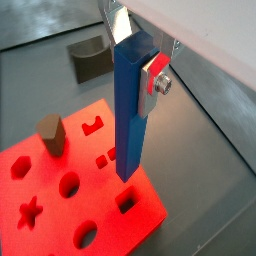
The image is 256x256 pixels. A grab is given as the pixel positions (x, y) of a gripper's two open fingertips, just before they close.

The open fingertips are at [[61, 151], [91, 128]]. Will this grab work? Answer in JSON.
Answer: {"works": false, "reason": "finger_hits_object"}

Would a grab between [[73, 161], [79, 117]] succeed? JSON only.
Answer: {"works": false, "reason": "misses"}

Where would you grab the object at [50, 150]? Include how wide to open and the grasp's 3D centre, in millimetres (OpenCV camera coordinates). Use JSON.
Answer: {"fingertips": [[38, 149], [70, 126]], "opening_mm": 63, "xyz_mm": [-129, 12, 288]}

